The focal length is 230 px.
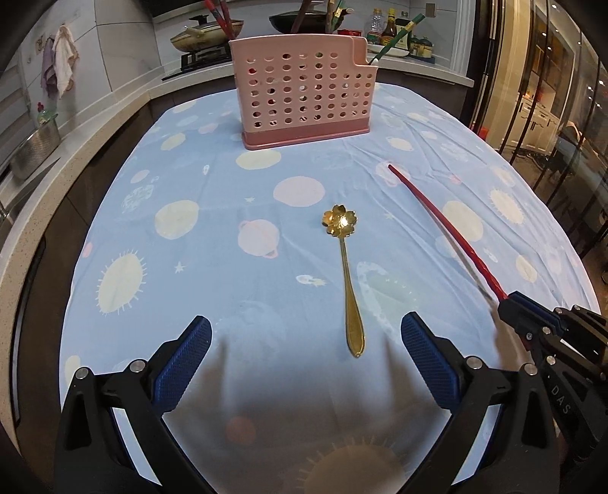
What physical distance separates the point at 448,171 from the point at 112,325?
40.4 cm

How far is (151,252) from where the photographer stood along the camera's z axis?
0.596 feet

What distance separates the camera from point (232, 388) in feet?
0.394

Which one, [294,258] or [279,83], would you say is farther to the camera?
[279,83]

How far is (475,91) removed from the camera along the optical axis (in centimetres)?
70.0

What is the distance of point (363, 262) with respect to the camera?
17.5 cm

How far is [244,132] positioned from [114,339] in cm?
27.3

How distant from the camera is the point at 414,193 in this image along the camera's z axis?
0.731 feet

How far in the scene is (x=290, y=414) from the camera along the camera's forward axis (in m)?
0.111

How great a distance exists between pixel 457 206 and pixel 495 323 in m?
0.134

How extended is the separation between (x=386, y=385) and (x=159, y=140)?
464 millimetres

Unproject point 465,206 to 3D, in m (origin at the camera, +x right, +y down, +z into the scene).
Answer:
(0.181, -0.046, 0.216)

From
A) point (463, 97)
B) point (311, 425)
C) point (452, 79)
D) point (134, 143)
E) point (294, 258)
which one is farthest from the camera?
point (463, 97)

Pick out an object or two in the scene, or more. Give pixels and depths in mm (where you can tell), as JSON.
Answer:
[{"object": "flower-shaped bowl", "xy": [339, 222], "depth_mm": 191}, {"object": "metal pot", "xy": [34, 151]}, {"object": "holder", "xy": [304, 91], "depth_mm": 234}, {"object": "stove", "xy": [195, 60], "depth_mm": 666}, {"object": "blue patterned tablecloth", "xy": [227, 236], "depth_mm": 191}]

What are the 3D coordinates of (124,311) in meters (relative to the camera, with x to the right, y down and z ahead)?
(-0.150, 0.053, 0.147)

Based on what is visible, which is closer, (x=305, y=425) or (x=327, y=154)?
(x=305, y=425)

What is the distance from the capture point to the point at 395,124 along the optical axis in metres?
0.332

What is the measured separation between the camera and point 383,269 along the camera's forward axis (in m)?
0.170
